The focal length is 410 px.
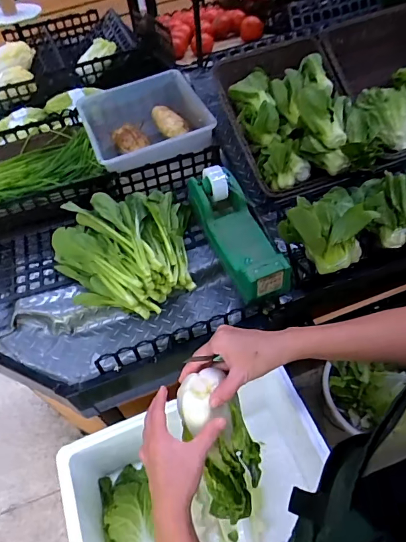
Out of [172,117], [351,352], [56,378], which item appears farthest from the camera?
[172,117]

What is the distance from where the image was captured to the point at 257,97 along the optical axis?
98.9 centimetres

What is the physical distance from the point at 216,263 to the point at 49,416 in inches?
42.45

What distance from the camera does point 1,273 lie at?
982mm

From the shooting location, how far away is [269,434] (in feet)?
3.67

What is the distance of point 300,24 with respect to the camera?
1256 millimetres

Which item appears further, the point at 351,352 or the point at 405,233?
the point at 405,233

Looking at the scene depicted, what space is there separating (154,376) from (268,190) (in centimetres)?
49.9

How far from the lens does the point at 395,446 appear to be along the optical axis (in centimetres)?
28.9

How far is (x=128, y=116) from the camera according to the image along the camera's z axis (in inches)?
49.15

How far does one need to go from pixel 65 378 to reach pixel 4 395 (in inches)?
40.15

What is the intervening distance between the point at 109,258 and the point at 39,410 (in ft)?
3.44

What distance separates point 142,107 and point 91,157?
311 mm

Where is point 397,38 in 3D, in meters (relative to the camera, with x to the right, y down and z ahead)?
(0.561, -0.670, 1.178)

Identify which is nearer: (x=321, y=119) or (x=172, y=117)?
(x=321, y=119)

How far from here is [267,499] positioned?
3.409 feet

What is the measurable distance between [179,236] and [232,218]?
0.13m

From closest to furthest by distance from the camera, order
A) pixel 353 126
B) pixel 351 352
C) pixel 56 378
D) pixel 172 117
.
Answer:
1. pixel 351 352
2. pixel 56 378
3. pixel 353 126
4. pixel 172 117

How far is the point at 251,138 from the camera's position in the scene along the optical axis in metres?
1.04

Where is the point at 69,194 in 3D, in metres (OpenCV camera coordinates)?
(-0.323, -0.185, 0.987)

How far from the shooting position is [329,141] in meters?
0.92

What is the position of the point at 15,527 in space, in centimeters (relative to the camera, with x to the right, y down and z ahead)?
(-63.7, 86.9, 138.9)

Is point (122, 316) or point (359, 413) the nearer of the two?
point (122, 316)
